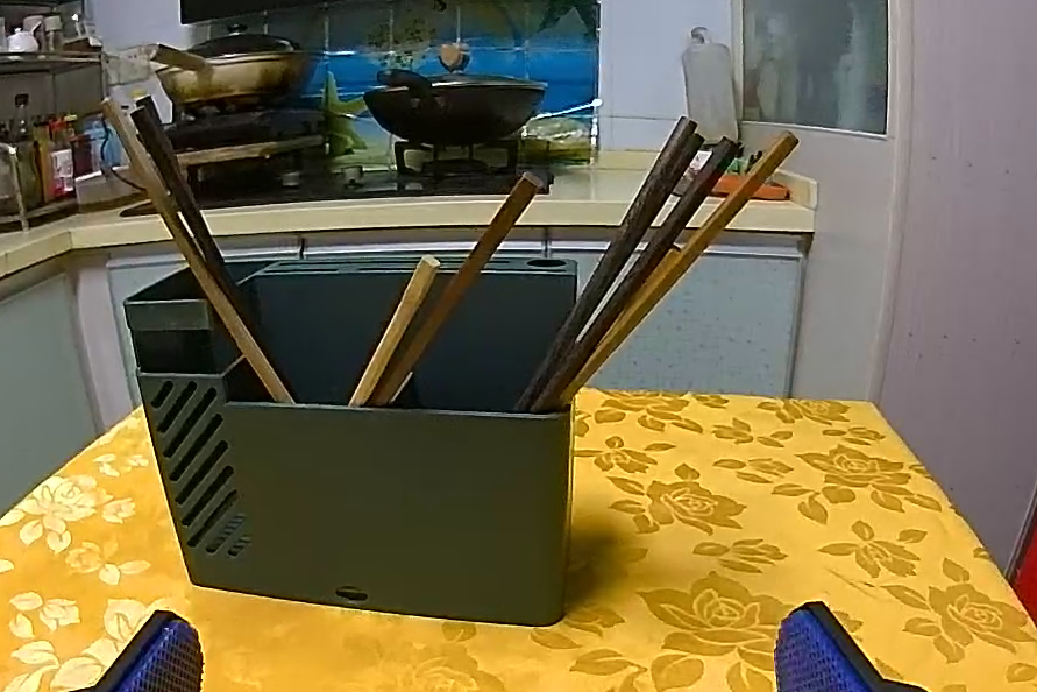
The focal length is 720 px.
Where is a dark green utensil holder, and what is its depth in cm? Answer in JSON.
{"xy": [433, 502], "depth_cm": 31.7}
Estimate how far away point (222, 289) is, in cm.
29.3
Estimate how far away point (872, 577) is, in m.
0.355
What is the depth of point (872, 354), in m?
0.753
